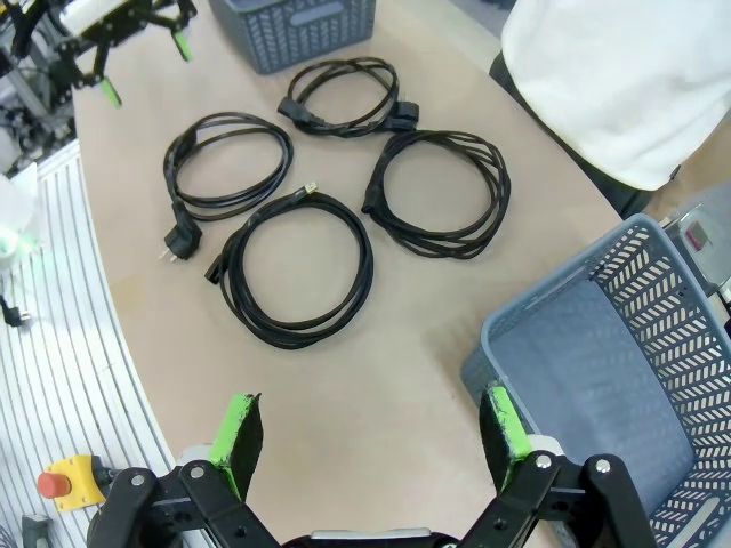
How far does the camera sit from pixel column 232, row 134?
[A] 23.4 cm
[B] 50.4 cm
B
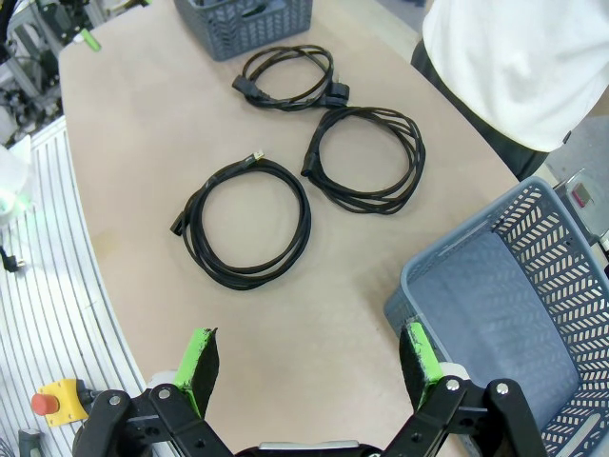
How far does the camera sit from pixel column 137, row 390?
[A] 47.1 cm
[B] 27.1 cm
A
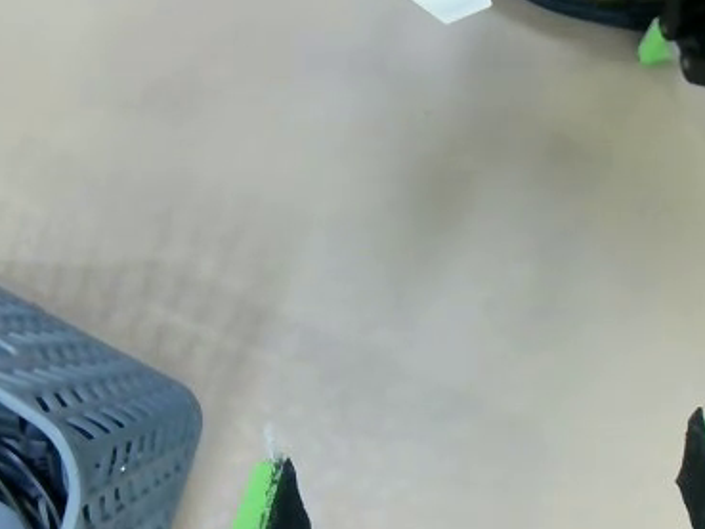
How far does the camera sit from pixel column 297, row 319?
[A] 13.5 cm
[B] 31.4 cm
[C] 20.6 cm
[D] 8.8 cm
B
